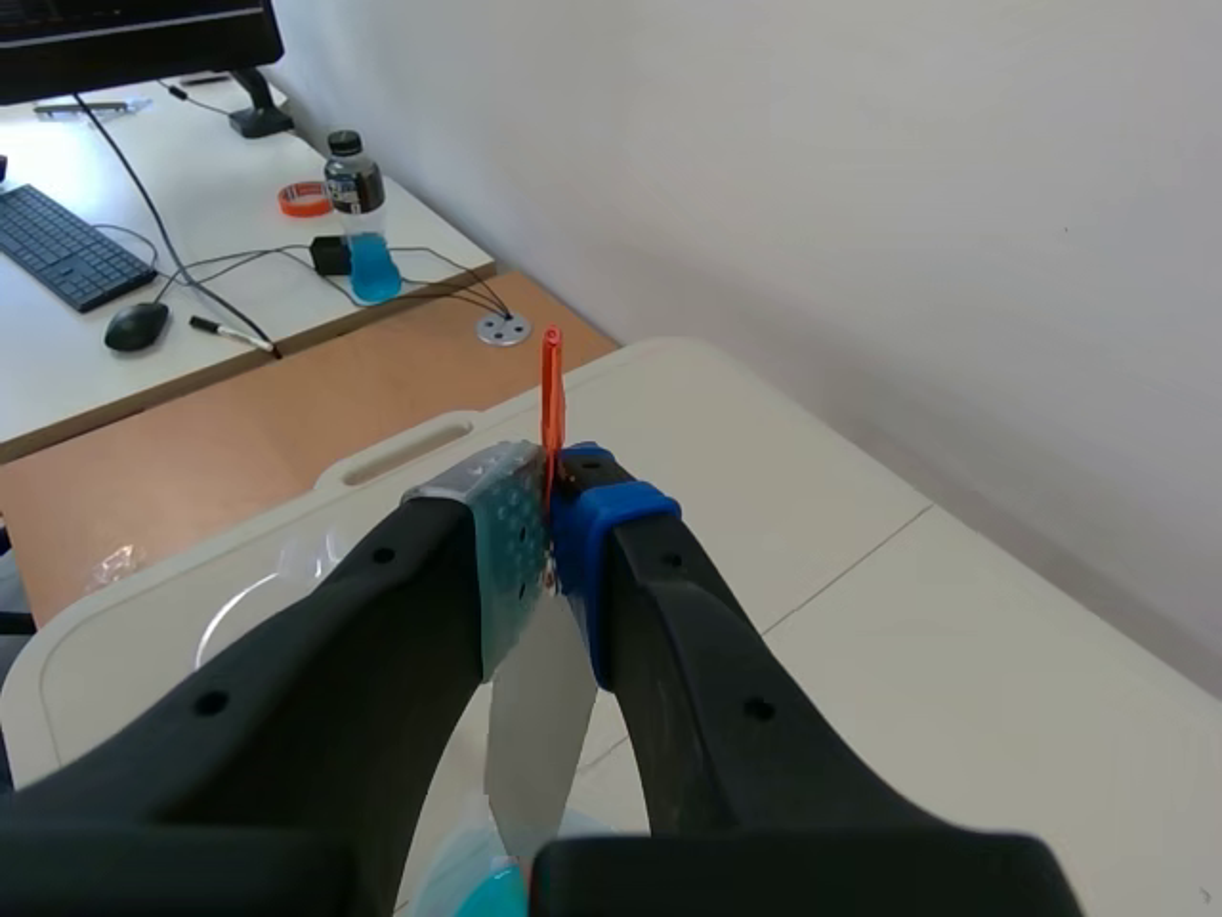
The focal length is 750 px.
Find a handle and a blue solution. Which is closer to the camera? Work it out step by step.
Handle: pixel (413, 444), depth ≈ 56.9 cm
Blue solution: pixel (375, 276), depth ≈ 103.8 cm
Compare the depths: 56.9 < 103.8
Answer: handle
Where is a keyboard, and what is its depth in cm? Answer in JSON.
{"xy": [83, 266], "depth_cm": 105.8}
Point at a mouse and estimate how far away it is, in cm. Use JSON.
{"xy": [134, 329], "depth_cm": 94.8}
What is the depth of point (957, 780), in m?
0.396
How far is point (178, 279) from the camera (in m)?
1.061
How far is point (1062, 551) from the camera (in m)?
0.622
